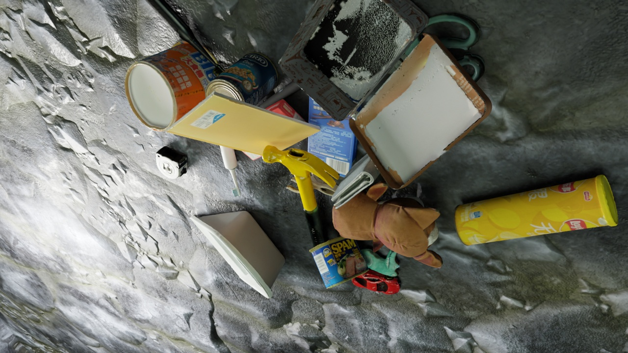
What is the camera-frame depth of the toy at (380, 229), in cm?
77.6
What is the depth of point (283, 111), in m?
0.808
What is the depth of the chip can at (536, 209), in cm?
67.8
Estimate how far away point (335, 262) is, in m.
0.856
